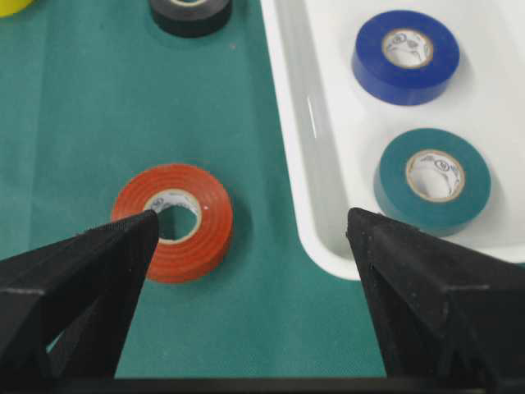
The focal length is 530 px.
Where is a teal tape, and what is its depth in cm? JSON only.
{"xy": [436, 151], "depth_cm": 34.0}
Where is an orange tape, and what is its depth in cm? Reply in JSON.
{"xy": [184, 258], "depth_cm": 31.0}
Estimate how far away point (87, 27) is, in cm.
40.8
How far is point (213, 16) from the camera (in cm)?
39.6
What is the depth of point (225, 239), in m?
0.32
